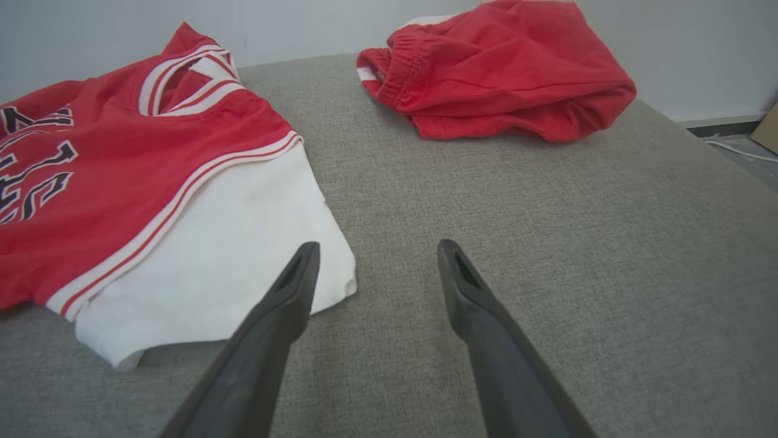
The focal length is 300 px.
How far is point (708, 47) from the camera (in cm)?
59.2
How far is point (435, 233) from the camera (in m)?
0.16
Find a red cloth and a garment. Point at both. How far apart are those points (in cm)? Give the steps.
Red cloth: pixel (509, 69), depth ~ 18.9 cm
Garment: pixel (152, 236), depth ~ 15.8 cm
Difference across the image ~ 23.0 cm
Depth difference = 18.9 - 15.8 = 3.1 cm
Straight-line distance = sqrt(difference across the image**2 + depth difference**2) = sqrt(23.0**2 + 3.1**2) = 23.2 cm
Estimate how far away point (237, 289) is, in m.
0.14
